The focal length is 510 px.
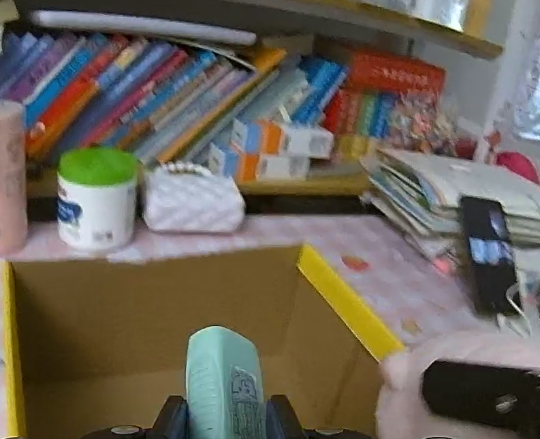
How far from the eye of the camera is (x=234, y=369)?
0.143 m

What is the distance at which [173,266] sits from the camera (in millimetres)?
375

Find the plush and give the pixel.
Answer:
(412, 397)

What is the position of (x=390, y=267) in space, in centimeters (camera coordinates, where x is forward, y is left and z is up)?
(67.6, -16.4, -6.2)

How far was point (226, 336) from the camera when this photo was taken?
0.152 metres

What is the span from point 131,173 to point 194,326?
0.227 m

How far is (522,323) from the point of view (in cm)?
59.1

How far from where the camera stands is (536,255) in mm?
663

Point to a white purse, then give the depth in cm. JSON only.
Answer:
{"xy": [193, 204], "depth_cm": 62.2}

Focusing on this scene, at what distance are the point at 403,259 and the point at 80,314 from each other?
1.584 feet

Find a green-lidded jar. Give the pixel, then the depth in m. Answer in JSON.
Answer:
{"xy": [98, 200], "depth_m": 0.535}

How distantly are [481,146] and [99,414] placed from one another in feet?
2.657

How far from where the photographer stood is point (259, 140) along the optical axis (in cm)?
73.9

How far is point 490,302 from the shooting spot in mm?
586

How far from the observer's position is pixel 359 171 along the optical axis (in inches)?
34.53

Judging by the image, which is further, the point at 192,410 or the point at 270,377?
the point at 270,377

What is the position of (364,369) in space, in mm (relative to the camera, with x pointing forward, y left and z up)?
(346, -68, -105)

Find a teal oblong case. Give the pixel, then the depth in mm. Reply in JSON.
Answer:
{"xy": [227, 429], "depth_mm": 124}

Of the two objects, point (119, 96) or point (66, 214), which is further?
point (119, 96)

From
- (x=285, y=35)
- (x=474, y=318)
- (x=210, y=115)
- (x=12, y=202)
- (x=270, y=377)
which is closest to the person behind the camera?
(x=270, y=377)

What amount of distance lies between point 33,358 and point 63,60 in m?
0.427
